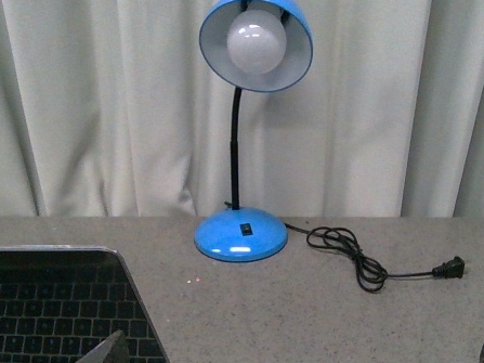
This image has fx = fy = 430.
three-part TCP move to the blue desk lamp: 13 millimeters left, 34 millimeters up, 382 millimeters forward
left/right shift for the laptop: 184 millimeters left
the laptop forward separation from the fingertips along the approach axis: 155 millimeters
